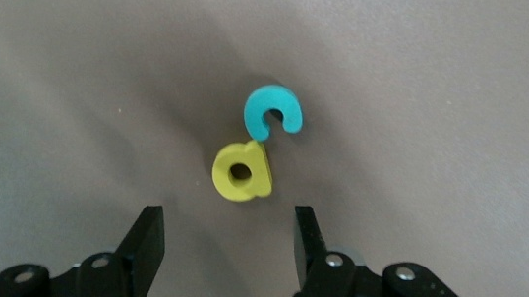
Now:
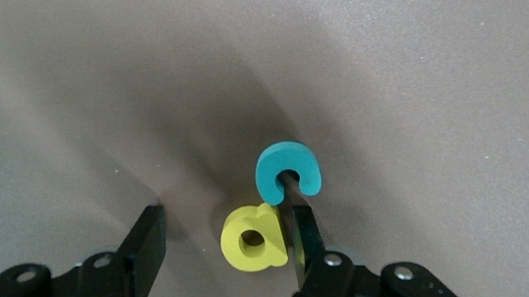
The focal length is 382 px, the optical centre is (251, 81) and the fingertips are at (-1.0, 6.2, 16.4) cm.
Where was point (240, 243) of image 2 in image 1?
[229, 175]
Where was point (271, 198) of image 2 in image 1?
[258, 134]
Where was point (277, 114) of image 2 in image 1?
[261, 67]
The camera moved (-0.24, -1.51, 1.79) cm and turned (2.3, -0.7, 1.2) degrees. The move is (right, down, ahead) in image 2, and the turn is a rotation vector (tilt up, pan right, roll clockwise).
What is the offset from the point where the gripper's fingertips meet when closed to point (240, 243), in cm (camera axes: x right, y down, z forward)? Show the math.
Same point in image 1: (229, 175)
Lens distortion: small
With the camera's turn undone = (229, 175) rotated by (-2.3, 0.7, -1.2) degrees = (236, 192)
Parallax in y = 192 − 243 = -51 px
Pixels from centre = 192 − 81 = 111 px
Depth = (focal length × move down − pixels from centre × move ahead) ÷ parallax = (382 × (-1.51) − 111 × 1.79) ÷ (-51) = (-576.82 − 198.69) ÷ (-51) = -775.51 ÷ (-51) = 15.2 cm
Right of the camera = (x − centre x) × depth ÷ focal length = (240 − 251) × 15.2 ÷ 382 = -0.4 cm
Down from the camera = (y − centre y) × depth ÷ focal length = (243 − 81) × 15.2 ÷ 382 = 6.4 cm
Offset = (right, down, depth) − fingertips = (-0.4, 6.4, 15.2) − (-1.0, 6.2, 16.4) = (0.6, 0.2, -1.2) cm
If I closed now, would that point be between the fingertips? yes
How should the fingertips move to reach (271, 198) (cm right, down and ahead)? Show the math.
Same point in image 1: (258, 134)
Lens distortion: small
With the camera's turn undone = (258, 134) rotated by (-2.3, 0.7, -1.2) degrees = (264, 150)
Parallax in y = 150 − 198 = -48 px
Pixels from centre = 150 − 81 = 69 px
Depth = (focal length × move down − pixels from centre × move ahead) ÷ parallax = (382 × (-1.51) − 69 × 1.79) ÷ (-48) = (-576.82 − 123.51) ÷ (-48) = -700.33 ÷ (-48) = 14.6 cm
Right of the camera = (x − centre x) × depth ÷ focal length = (271 − 251) × 14.6 ÷ 382 = 0.8 cm
Down from the camera = (y − centre y) × depth ÷ focal length = (198 − 81) × 14.6 ÷ 382 = 4.5 cm
Offset = (right, down, depth) − fingertips = (0.8, 4.5, 14.6) − (-1.0, 6.2, 16.4) = (1.8, -1.7, -1.8) cm
If I closed now, would that point be between the fingertips? no
